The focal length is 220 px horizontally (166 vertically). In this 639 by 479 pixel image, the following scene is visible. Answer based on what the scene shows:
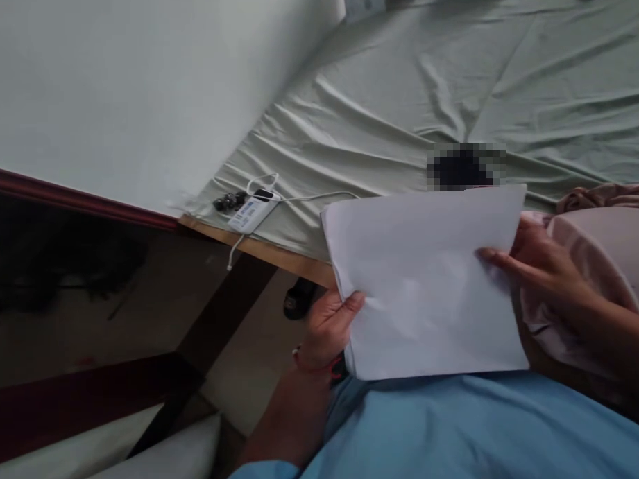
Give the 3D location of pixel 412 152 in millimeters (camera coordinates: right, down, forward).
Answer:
(196, -244, 434)

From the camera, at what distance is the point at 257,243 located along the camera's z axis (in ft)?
1.878

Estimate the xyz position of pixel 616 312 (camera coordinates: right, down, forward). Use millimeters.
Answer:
(297, 97, 153)

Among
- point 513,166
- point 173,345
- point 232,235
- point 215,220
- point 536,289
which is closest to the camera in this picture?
point 536,289

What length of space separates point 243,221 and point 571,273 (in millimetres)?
607

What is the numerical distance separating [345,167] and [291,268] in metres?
0.323

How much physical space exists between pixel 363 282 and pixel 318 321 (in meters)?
0.075

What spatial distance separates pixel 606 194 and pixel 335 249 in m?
0.379

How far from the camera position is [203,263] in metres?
1.573

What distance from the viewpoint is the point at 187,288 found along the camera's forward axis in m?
1.595

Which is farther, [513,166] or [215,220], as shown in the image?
[215,220]

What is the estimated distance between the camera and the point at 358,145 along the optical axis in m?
0.515

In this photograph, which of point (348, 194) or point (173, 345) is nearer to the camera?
point (348, 194)

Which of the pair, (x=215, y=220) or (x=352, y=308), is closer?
(x=352, y=308)

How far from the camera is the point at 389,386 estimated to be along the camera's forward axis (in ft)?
0.929

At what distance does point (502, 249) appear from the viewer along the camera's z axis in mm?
210

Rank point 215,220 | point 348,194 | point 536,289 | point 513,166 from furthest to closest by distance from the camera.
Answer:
point 215,220 → point 348,194 → point 513,166 → point 536,289

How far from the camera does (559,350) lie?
200 millimetres

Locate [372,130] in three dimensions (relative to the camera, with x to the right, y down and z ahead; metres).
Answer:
(0.128, -0.347, 0.519)

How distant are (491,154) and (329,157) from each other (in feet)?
1.166

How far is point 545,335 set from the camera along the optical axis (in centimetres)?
20.9

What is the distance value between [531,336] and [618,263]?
6.11 inches

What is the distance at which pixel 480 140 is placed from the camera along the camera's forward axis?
365 mm
